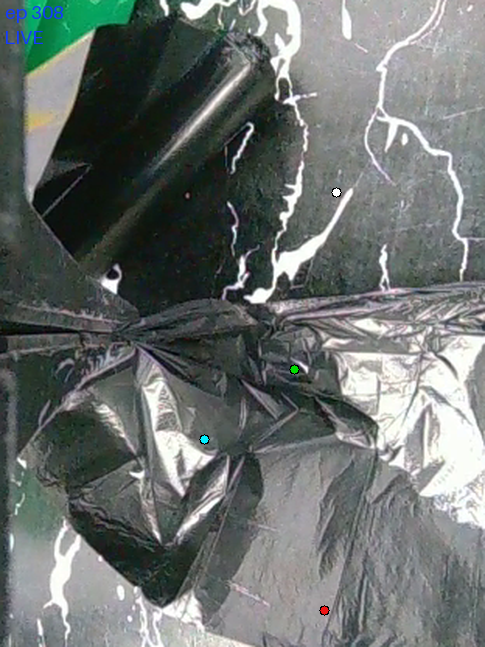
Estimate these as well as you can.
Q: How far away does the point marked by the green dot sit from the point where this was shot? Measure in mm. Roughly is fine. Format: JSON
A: {"value_mm": 191}
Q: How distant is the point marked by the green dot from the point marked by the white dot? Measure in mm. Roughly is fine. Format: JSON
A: {"value_mm": 59}
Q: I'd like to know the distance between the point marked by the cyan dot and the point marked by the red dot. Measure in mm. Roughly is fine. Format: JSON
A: {"value_mm": 64}
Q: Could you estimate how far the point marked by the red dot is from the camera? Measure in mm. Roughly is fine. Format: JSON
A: {"value_mm": 185}
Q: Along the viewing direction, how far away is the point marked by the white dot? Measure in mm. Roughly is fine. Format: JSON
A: {"value_mm": 199}
